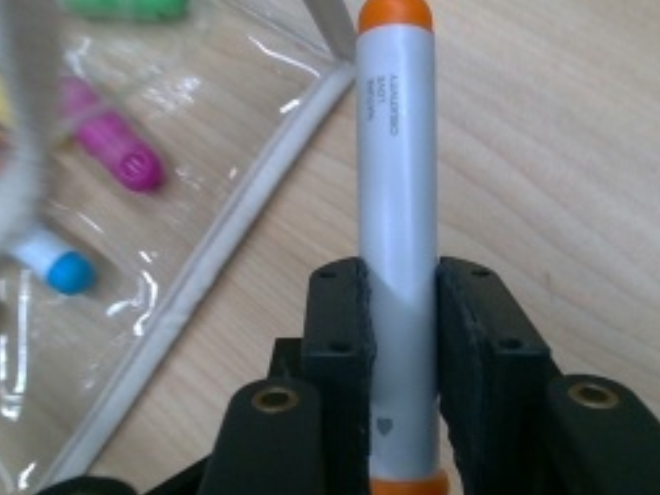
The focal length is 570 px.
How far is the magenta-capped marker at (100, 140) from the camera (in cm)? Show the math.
True size ~ 1.6 cm
Endpoints: (88, 153), (121, 120)
Size in the image = sqrt((121 - 88)**2 + (153 - 120)**2) = 47 px
Depth = focal length * true size / size in the image = 570 * 1.6 / 47 = 19.4 cm
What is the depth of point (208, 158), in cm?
20.7
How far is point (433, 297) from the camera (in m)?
0.107
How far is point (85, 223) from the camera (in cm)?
20.6
